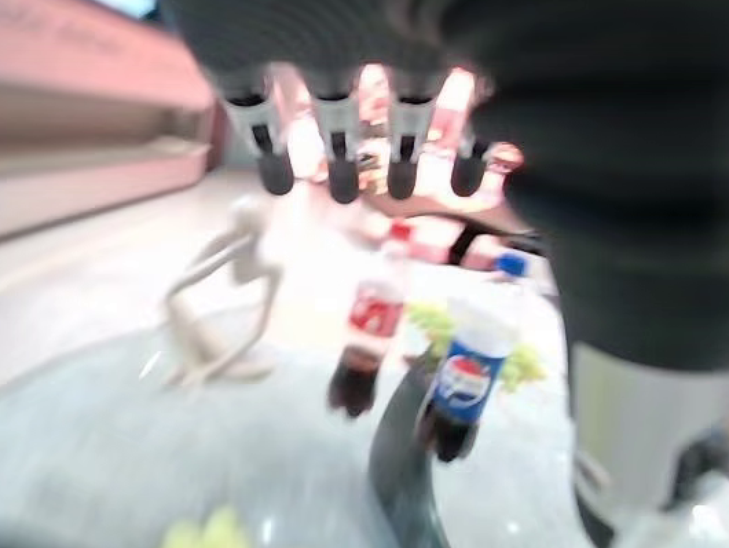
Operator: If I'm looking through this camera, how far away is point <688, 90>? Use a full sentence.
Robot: Point <688, 90> lies at roughly 4 centimeters from the camera.
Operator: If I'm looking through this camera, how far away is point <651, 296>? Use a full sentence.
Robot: Point <651, 296> lies at roughly 5 centimeters from the camera.
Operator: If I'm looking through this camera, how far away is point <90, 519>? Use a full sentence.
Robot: Point <90, 519> lies at roughly 31 centimeters from the camera.
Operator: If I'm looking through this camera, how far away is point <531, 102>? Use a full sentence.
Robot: Point <531, 102> lies at roughly 6 centimeters from the camera.
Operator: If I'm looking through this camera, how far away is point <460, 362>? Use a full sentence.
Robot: Point <460, 362> lies at roughly 40 centimeters from the camera.
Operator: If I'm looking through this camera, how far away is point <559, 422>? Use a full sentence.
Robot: Point <559, 422> lies at roughly 52 centimeters from the camera.
